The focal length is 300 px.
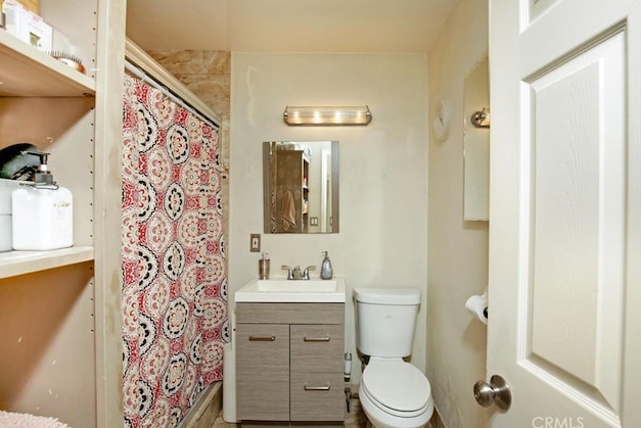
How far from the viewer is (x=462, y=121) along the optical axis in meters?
1.46

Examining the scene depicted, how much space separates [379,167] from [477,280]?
3.35ft

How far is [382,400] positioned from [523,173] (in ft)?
4.04

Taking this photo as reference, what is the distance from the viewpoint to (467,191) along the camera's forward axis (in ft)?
4.51

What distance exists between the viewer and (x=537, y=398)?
56cm

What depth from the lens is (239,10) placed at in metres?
1.62

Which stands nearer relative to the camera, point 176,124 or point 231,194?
point 176,124

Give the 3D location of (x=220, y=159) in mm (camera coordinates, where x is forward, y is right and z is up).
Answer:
(2036, -688, 371)

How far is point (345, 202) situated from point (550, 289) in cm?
157

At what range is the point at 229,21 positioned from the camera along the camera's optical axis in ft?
5.64

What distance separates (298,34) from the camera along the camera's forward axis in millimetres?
1826

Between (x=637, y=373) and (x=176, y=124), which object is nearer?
(x=637, y=373)

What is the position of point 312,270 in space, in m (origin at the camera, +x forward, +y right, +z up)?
(2.07, -0.06, -0.39)

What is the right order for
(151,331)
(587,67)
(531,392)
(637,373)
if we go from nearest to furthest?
(637,373)
(587,67)
(531,392)
(151,331)

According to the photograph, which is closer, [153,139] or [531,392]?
[531,392]

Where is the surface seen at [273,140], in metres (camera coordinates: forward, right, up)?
(2.07, -0.33, 0.51)

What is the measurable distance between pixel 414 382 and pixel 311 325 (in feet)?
1.97

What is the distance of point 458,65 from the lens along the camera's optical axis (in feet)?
4.97

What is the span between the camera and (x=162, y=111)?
4.42 feet

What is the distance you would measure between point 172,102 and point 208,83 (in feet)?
2.42

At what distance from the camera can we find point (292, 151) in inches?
81.7

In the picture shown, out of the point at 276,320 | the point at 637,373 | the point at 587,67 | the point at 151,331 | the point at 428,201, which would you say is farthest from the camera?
the point at 428,201

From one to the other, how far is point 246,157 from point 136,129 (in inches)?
36.8
